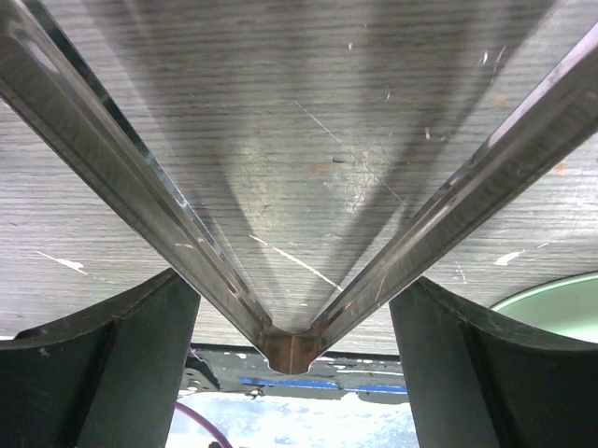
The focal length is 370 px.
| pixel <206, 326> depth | 22.1 centimetres |
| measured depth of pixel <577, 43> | 7.4 centimetres |
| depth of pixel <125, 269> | 17.2 centimetres |
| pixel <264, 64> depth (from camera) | 8.4 centimetres |
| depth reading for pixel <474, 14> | 7.2 centimetres |
